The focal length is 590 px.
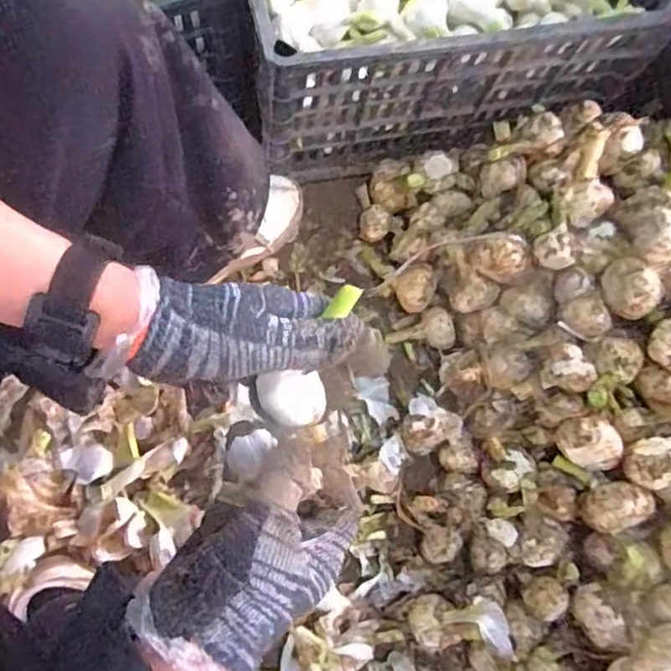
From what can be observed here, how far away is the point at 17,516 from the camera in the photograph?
550 millimetres

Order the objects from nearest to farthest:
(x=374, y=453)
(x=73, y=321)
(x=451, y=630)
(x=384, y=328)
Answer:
(x=73, y=321) < (x=451, y=630) < (x=374, y=453) < (x=384, y=328)

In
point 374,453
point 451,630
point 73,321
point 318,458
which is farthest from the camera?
point 374,453

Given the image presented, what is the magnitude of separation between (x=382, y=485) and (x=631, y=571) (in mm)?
227

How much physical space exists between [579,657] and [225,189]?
1.783 ft

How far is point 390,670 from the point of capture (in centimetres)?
61.1

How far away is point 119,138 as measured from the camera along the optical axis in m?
0.323

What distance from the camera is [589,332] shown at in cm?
62.0

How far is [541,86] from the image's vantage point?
69.4cm

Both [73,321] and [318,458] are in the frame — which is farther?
[318,458]

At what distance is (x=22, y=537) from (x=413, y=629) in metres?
0.401

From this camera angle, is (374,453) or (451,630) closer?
(451,630)

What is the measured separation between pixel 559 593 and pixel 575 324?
0.256m

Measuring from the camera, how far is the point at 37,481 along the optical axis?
0.575 metres

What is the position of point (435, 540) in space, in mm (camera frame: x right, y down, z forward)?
(96, 207, 621)

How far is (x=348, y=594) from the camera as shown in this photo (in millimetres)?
624

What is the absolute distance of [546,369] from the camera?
608 millimetres

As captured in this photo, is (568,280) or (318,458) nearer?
(318,458)

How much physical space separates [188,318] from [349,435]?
402mm

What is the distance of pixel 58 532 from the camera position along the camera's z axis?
56.5cm

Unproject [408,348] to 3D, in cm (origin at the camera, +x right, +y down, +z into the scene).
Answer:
(8.1, 1.4, 71.2)

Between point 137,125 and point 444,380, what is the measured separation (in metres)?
0.418

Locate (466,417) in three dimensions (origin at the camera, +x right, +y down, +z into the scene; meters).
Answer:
(0.134, 0.086, 0.651)
